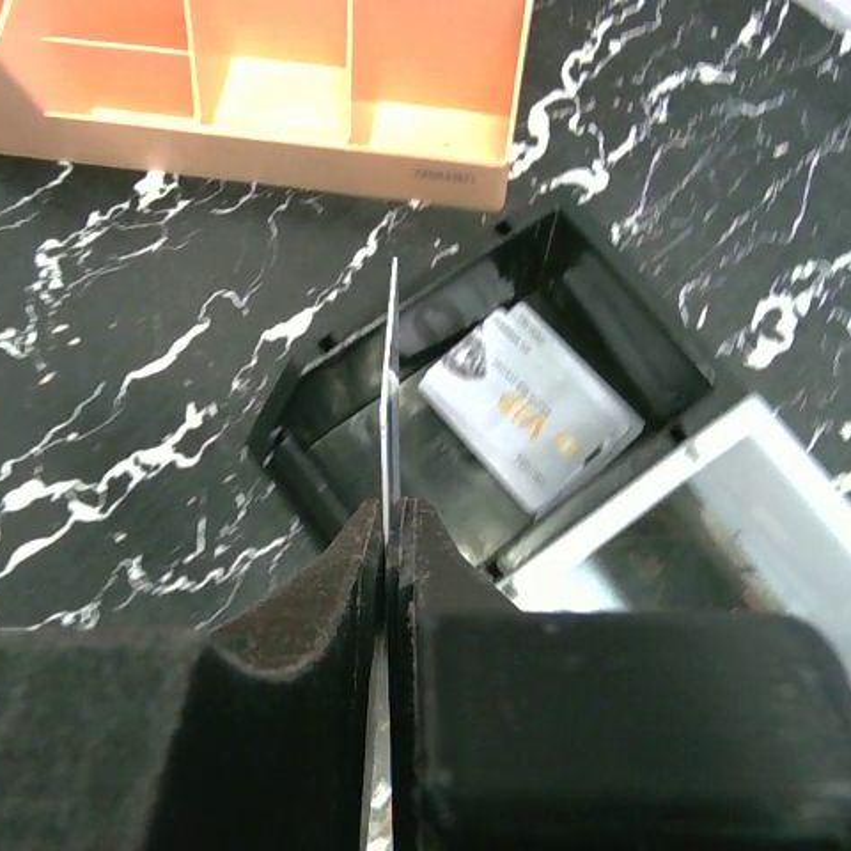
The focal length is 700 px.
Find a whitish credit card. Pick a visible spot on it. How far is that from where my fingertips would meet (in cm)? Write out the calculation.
Where the fingertips would meet: at (392, 510), depth ≈ 14.9 cm
Whitish credit card: at (529, 408), depth ≈ 34.2 cm
Forward = object depth − fingertip depth = 34.2 − 14.9 = 19.3 cm
Right of the fingertips ≈ 5.6 cm
Down from the fingertips ≈ -2.8 cm
Straight-line distance = √(forward² + right² + down²) = √(19.3² + 5.6² + (-2.8)²) = 20.3 cm
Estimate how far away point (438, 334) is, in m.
0.340
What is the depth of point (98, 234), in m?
0.391
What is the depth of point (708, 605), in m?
0.320
